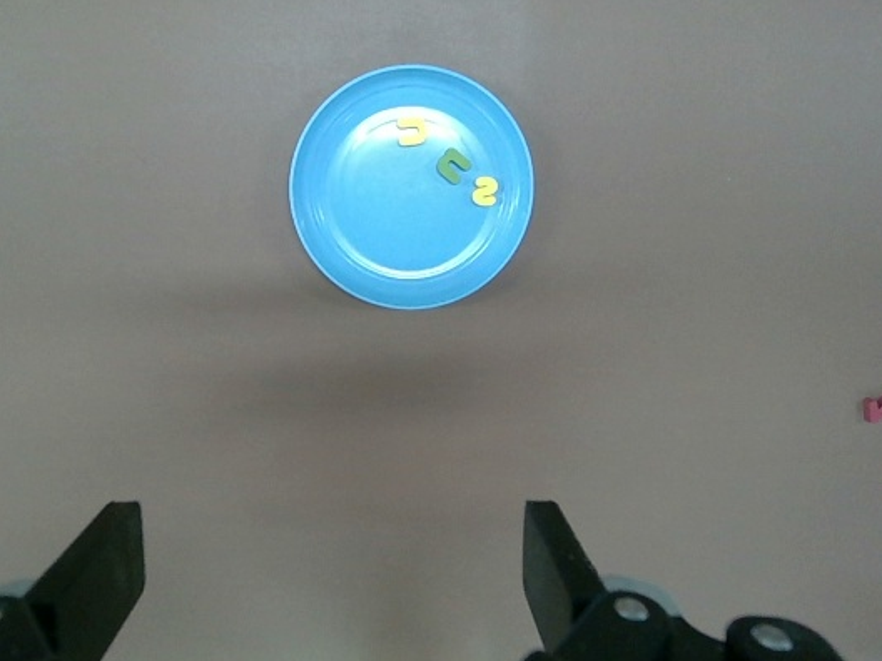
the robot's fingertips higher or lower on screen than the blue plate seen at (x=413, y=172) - Lower.
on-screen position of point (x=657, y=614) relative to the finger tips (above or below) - Below.
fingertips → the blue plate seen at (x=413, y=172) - 402 mm.
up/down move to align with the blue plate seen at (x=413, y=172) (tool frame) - 110 mm up.
